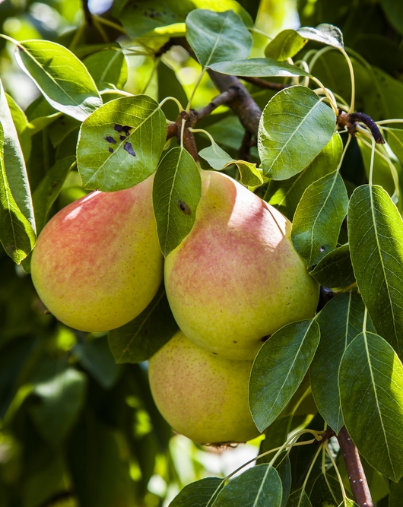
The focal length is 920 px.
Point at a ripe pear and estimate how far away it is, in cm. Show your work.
Location: (237, 273)
Endpoints: (228, 177), (243, 358)
Size in the image = √((243 - 228)² + (358 - 177)²) = 182 px
Physical size ≈ 8.7 cm
Depth = focal length × physical size / size in the image = 920 × 8.7 / 182 = 44.0 cm
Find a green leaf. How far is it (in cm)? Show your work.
Location: (332, 351)
Endpoints: (323, 418), (344, 293)
Size in the image = √((344 - 323)² + (418 - 293)²) = 127 px
Physical size ≈ 6.0 cm
Depth = focal length × physical size / size in the image = 920 × 6.0 / 127 = 43.5 cm
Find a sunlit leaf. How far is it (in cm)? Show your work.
Location: (280, 369)
Endpoints: (255, 422), (306, 321)
Size in the image = √((306 - 255)² + (422 - 321)²) = 113 px
Physical size ≈ 5.3 cm
Depth = focal length × physical size / size in the image = 920 × 5.3 / 113 = 43.2 cm
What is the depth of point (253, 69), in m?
0.452
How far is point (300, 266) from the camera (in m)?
0.445
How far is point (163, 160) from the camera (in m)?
0.441
